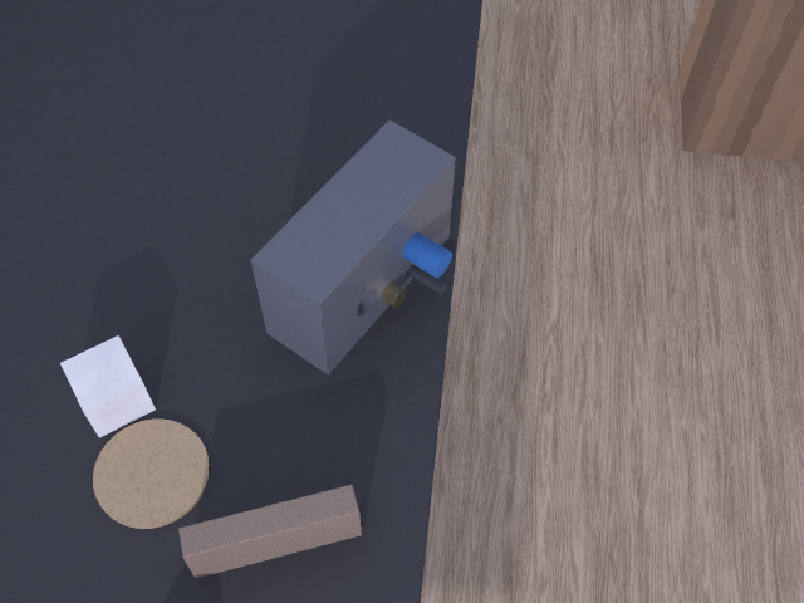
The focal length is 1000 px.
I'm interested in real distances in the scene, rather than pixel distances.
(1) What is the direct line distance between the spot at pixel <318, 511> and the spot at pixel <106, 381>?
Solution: 198 mm
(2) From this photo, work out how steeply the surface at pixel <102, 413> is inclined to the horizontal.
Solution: 90 degrees
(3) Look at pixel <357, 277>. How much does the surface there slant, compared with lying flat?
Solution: 90 degrees
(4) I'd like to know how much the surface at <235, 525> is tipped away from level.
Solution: 0 degrees
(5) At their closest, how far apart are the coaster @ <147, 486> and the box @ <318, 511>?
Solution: 27 mm
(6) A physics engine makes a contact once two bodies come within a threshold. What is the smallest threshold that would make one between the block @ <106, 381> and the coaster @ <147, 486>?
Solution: 4 mm
